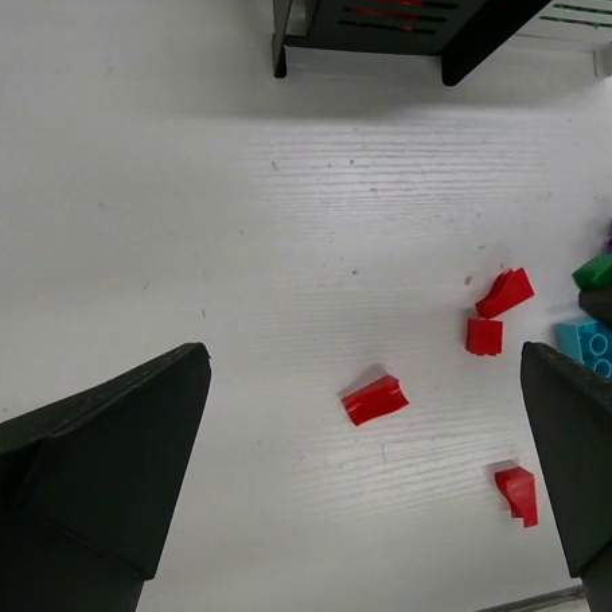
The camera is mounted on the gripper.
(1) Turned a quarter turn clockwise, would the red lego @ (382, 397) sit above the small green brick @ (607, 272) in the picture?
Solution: yes
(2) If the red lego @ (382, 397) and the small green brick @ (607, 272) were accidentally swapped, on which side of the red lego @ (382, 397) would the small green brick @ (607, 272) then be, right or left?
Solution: left
